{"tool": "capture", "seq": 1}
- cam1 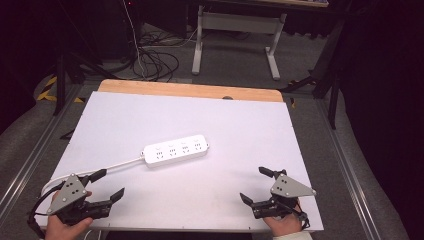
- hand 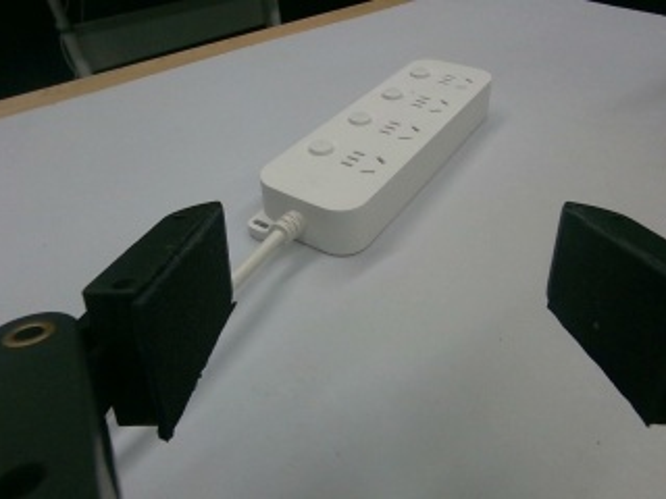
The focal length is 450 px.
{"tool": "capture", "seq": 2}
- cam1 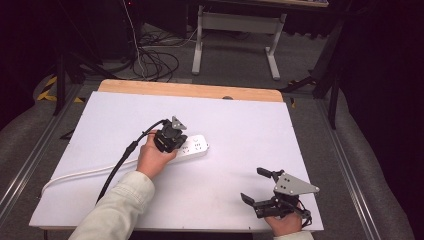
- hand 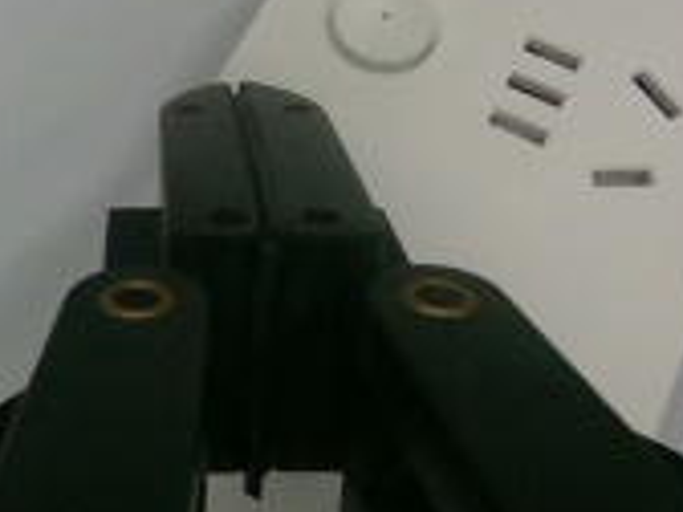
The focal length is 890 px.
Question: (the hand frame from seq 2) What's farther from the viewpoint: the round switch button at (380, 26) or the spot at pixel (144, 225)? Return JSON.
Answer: {"result": "round switch button at (380, 26)"}

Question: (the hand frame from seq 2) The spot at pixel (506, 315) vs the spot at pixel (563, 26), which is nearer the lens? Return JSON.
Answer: {"result": "spot at pixel (506, 315)"}

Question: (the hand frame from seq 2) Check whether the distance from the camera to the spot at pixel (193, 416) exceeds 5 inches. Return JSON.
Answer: {"result": false}

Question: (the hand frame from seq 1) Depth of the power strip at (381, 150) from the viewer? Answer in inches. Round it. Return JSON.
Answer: {"result_in": 11}

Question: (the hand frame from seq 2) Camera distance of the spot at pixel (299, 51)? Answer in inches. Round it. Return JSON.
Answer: {"result_in": 5}

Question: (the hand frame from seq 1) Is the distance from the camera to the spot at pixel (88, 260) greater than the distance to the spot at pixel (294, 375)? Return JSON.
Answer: {"result": true}

